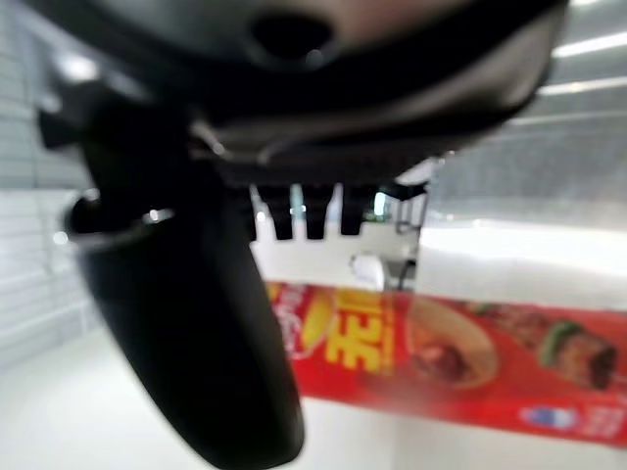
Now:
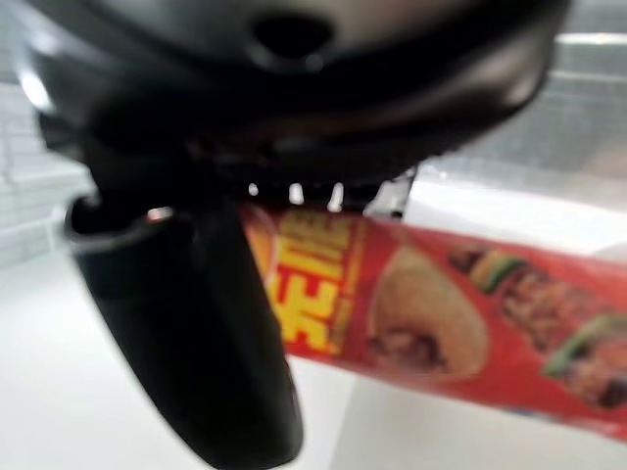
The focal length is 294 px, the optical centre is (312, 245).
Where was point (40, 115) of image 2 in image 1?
on the gripper
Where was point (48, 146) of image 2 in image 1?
on the gripper
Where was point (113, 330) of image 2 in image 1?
on the gripper
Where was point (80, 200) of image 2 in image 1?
on the gripper
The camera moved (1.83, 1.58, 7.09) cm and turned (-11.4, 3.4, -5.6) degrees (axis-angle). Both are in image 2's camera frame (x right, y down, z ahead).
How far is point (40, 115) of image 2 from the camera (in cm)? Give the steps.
Match in image 1: it moves with the camera, so can't triangulate
Depth by eye ≈ 5.2 cm
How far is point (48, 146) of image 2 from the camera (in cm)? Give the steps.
Match in image 1: it moves with the camera, so can't triangulate
Depth by eye ≈ 5.5 cm
